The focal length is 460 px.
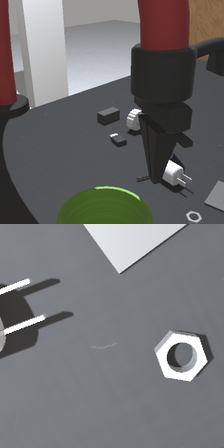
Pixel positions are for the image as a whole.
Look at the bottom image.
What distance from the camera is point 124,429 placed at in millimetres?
176

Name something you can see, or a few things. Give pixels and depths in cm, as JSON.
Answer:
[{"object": "nut", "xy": [189, 367], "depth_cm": 16.7}]

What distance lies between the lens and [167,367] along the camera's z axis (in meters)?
0.163

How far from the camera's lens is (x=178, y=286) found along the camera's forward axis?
0.168m

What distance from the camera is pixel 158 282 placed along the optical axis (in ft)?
0.549

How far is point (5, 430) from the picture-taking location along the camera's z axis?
0.175m

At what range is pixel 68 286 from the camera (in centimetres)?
16.7

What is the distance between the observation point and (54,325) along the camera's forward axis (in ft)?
0.555

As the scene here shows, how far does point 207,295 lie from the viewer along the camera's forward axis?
0.551 ft
